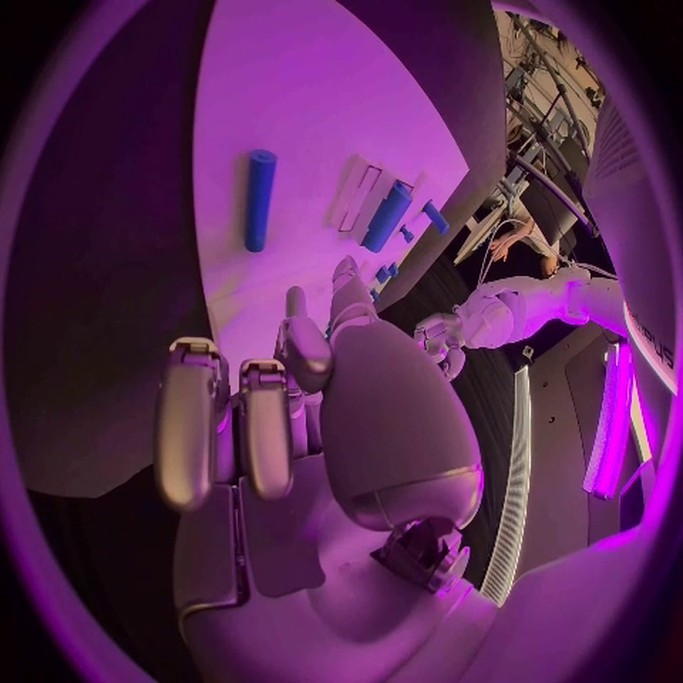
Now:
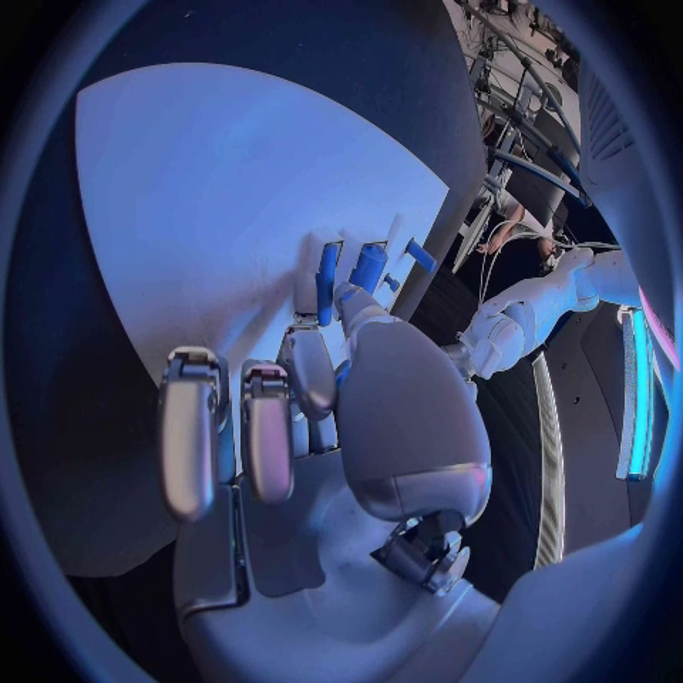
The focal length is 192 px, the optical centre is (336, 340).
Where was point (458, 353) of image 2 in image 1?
[453, 321]
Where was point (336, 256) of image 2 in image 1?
[373, 181]
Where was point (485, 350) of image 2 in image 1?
[477, 323]
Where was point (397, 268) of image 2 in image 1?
[413, 223]
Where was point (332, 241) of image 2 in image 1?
[374, 165]
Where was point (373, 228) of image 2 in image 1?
[404, 171]
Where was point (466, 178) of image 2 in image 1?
[485, 169]
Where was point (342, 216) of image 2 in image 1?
[382, 152]
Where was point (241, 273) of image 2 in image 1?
[299, 161]
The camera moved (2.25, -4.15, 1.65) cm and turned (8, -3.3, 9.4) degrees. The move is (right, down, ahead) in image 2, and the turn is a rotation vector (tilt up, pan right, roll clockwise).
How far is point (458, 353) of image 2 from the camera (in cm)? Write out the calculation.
Same point in image 1: (453, 321)
Lens distortion: too large to triangulate
Depth by eye ≈ 31.4 cm
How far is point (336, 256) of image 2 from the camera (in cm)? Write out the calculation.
Same point in image 1: (373, 181)
Lens distortion: too large to triangulate
Depth by eye ≈ 12.8 cm
